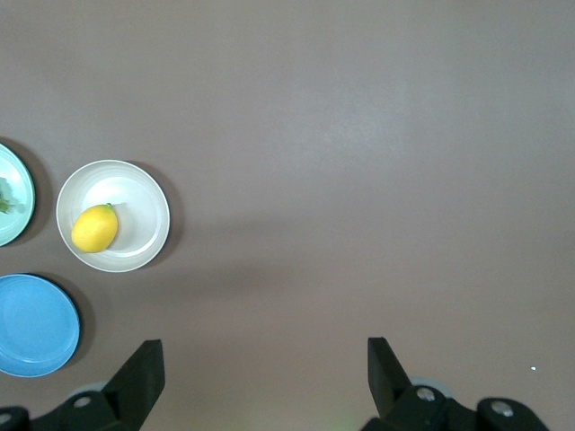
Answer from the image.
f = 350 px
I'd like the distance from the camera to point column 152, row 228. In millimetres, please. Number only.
621
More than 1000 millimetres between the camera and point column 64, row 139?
Nope.
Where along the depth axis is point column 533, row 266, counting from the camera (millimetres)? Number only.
632
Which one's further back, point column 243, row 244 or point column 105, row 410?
point column 243, row 244
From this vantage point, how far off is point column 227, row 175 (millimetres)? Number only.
616
